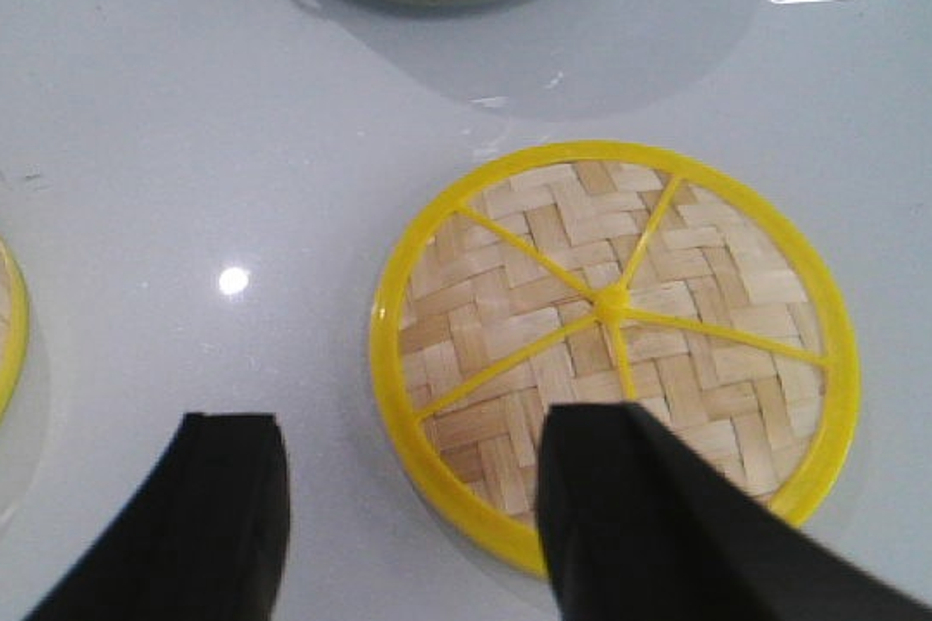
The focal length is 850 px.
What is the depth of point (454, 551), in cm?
36.9
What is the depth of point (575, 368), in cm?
36.8
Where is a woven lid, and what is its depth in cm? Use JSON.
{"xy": [580, 269], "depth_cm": 39.2}
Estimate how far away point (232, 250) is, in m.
0.455
